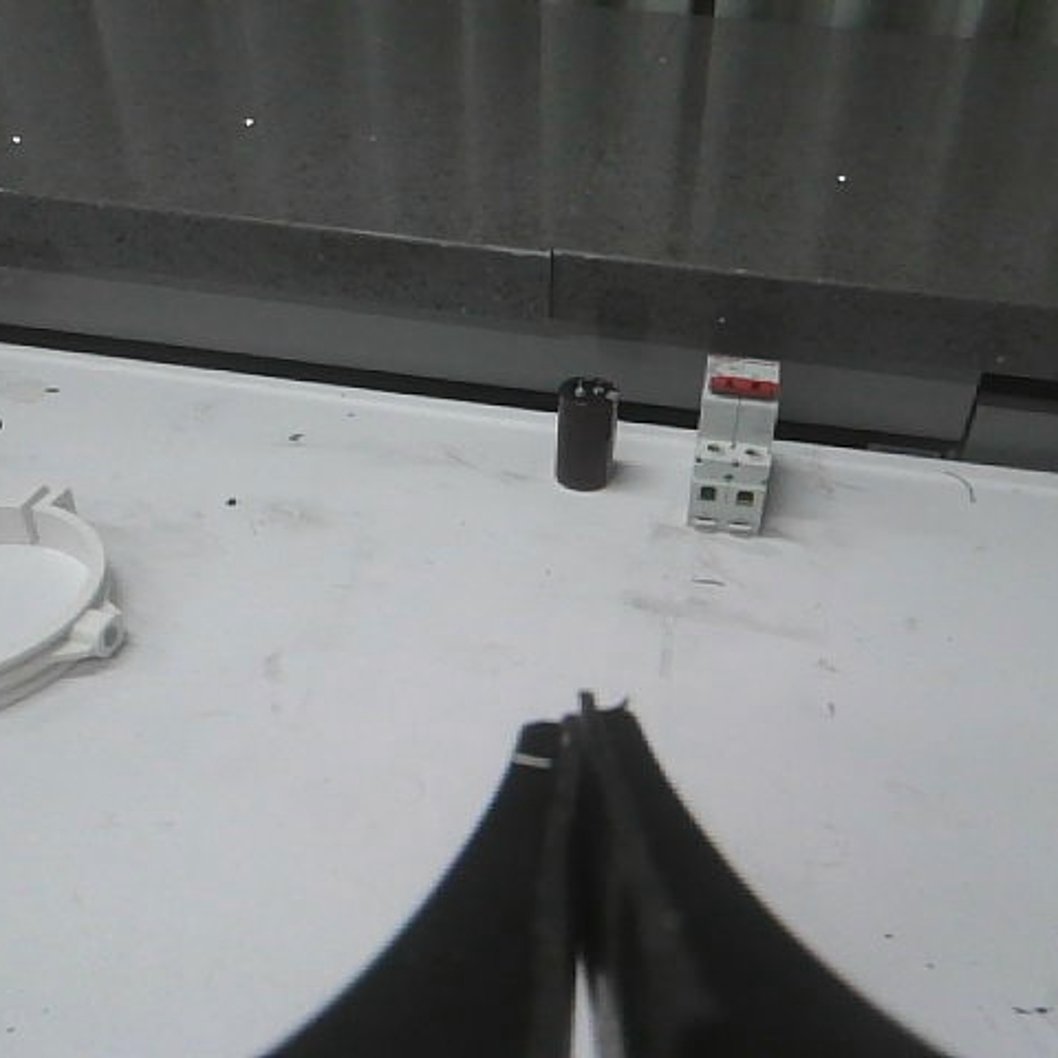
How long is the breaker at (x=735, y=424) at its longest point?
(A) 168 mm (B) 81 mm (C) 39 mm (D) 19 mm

(B)

